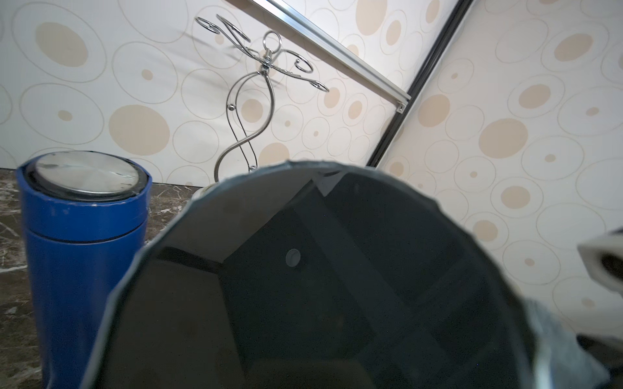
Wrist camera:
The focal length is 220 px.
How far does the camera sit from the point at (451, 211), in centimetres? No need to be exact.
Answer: The depth is 69 cm.
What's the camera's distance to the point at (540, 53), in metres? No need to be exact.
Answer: Maybe 0.55 m.
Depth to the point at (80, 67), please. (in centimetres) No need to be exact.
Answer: Roughly 38 cm.
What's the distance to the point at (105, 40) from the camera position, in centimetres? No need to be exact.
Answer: Its depth is about 37 cm.
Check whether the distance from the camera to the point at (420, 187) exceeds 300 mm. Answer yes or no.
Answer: Yes
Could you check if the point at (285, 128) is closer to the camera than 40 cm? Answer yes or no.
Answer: No
